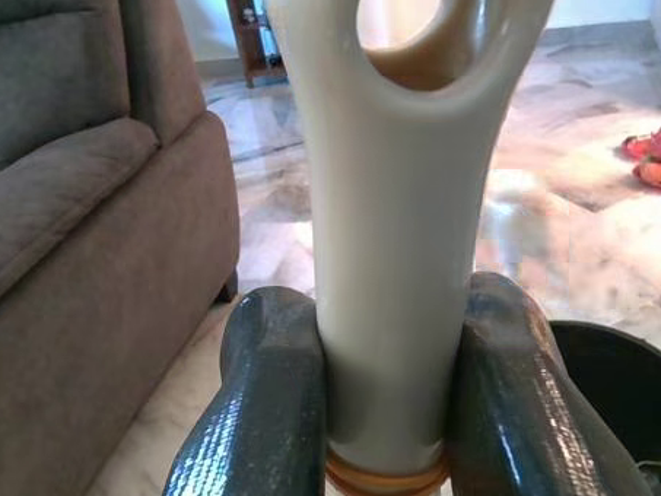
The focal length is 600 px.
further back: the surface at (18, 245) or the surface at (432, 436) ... surface at (18, 245)
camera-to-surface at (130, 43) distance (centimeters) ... 105.7
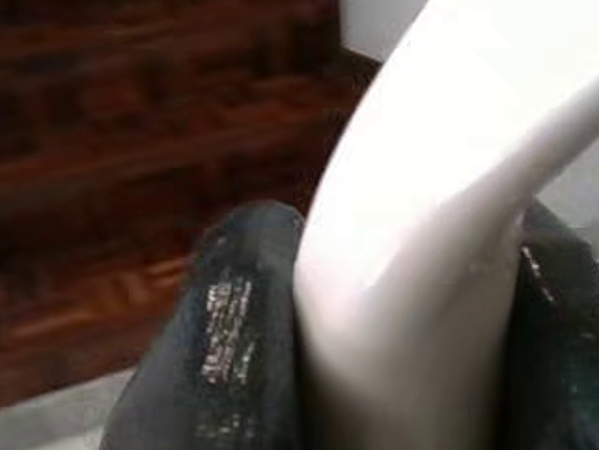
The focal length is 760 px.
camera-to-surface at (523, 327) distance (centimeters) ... 6.6
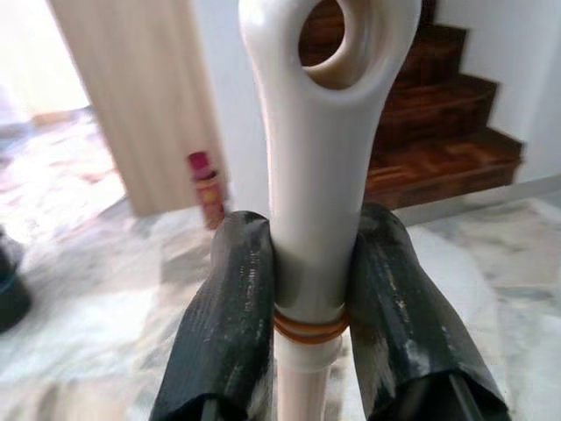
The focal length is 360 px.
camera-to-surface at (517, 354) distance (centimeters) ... 87.1
